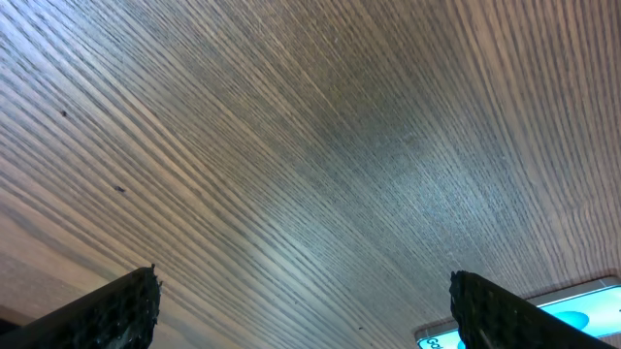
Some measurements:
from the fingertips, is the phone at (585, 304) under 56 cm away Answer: Yes
